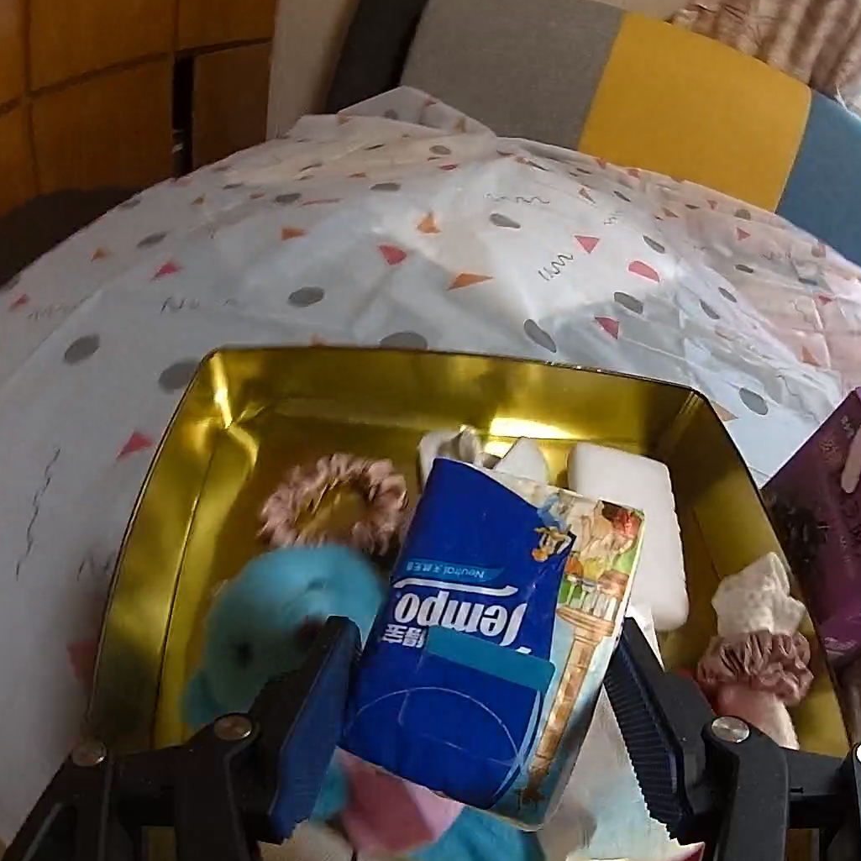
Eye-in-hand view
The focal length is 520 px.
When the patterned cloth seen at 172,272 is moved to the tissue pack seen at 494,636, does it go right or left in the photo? Right
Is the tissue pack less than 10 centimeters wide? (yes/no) Yes
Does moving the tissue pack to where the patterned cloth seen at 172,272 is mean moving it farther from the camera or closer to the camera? Farther
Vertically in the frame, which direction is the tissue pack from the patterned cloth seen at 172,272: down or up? Down
